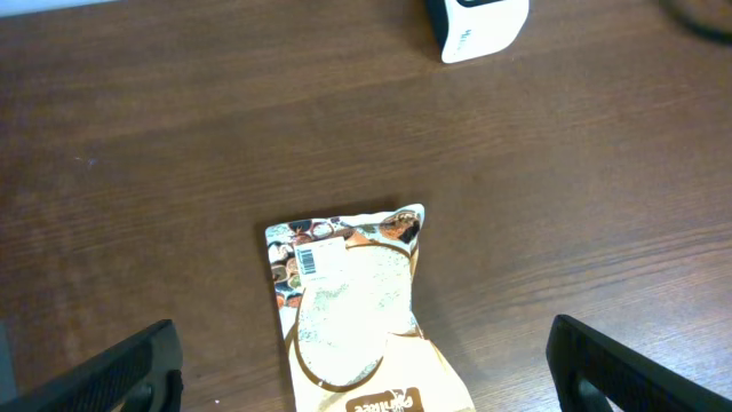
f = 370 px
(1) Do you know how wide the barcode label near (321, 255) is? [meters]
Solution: 0.045
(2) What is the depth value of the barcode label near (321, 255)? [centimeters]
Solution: 35.7
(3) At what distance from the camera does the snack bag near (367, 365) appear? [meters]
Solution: 0.341
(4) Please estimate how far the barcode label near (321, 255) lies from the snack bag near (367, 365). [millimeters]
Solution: 110
